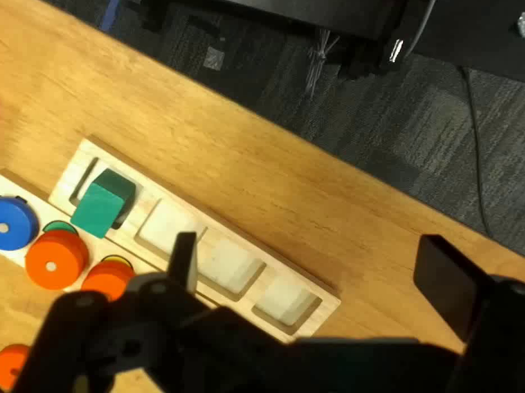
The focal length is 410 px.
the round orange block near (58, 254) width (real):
4cm
